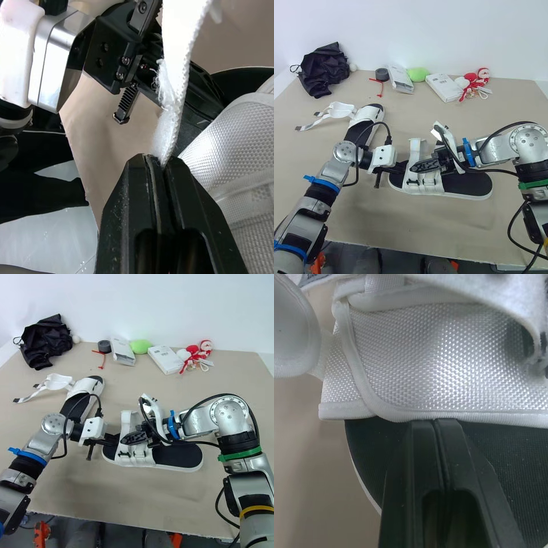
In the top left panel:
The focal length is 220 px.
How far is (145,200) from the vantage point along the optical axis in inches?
2.41

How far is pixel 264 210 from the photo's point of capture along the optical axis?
83 millimetres

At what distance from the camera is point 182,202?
0.062 m

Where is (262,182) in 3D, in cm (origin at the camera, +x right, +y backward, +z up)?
(4.8, -8.7, -1.7)

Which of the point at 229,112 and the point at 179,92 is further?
the point at 229,112

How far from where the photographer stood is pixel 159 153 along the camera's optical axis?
0.262 feet

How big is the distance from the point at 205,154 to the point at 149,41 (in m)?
0.075

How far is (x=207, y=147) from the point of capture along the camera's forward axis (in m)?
0.112

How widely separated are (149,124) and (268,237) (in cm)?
15.1

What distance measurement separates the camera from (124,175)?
0.072 meters

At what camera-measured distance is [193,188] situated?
6.7cm

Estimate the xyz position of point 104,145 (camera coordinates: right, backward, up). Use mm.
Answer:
(-38, -263, -10)

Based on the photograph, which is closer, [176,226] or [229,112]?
[176,226]

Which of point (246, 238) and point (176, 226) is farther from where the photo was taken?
point (246, 238)

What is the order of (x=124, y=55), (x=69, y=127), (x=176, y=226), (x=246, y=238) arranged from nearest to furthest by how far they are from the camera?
(x=176, y=226) < (x=246, y=238) < (x=124, y=55) < (x=69, y=127)

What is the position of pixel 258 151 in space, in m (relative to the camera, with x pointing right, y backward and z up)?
(0.049, -0.091, -0.006)

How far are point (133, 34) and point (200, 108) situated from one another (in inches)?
2.19

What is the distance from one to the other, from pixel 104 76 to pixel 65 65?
0.040m

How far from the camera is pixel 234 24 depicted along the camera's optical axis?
0.165 metres

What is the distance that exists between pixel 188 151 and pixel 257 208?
0.046m

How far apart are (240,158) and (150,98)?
7.3cm

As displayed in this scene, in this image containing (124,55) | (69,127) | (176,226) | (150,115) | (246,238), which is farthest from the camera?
(69,127)

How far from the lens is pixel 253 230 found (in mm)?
83
